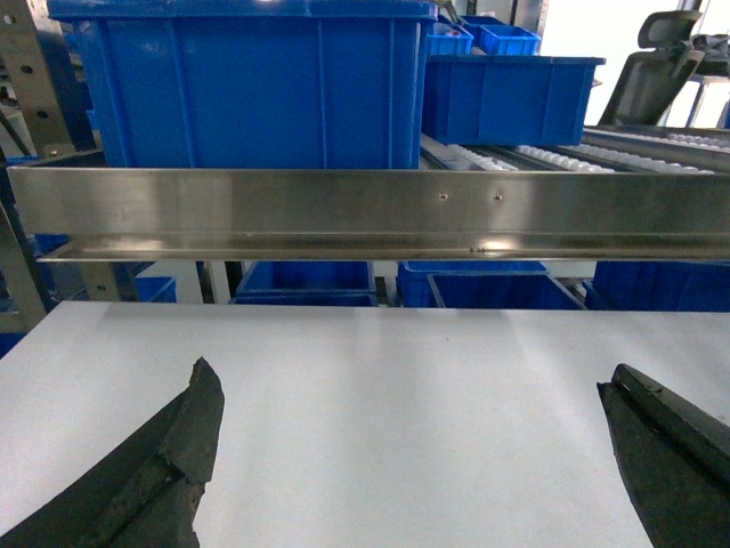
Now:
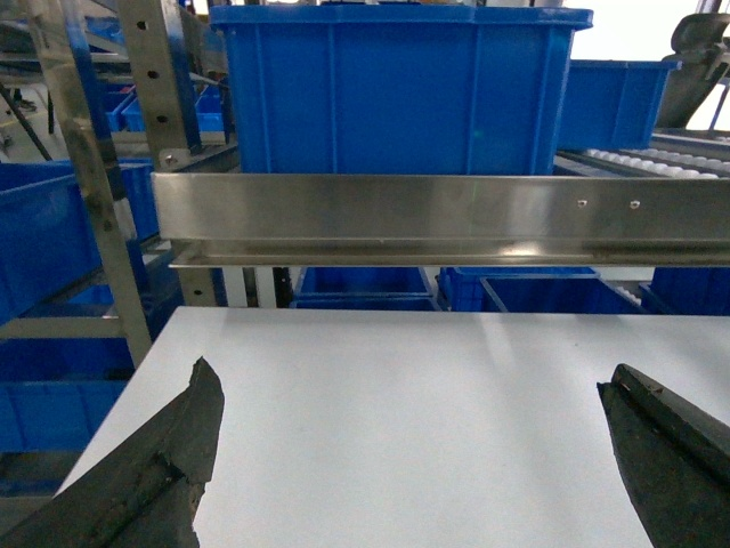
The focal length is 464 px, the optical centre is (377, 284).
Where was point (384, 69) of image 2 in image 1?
[231, 62]
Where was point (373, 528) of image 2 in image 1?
hidden
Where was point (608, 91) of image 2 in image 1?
[536, 87]
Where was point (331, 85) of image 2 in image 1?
[179, 79]
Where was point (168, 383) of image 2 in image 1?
[26, 377]
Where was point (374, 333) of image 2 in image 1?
[251, 328]
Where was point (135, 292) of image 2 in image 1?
[34, 288]
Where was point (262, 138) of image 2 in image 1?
[119, 133]
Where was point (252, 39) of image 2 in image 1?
[94, 32]
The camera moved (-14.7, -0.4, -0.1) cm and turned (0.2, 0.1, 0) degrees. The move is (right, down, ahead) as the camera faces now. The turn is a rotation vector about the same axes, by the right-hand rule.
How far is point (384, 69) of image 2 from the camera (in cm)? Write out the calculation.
In image 1: (231, 62)
Lens distortion: small
Corrected for the turn = (231, 62) rotated by (-0.2, -0.1, 0) degrees = (230, 64)
Shift in x = 230 - 384 = -154 px
Pixels from centre = 230 - 377 = -147 px
Depth = (focal length · move right - pixels from centre · move ahead) / shift = (464 · (-14.7) - (-147) · (-0.1)) / (-154) = (-6820.8 - 14.7) / (-154) = -6835.5 / (-154) = 44.4 cm
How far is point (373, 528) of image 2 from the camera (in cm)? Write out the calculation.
In image 1: hidden, so can't triangulate
Depth by eye ≈ 34.0 cm
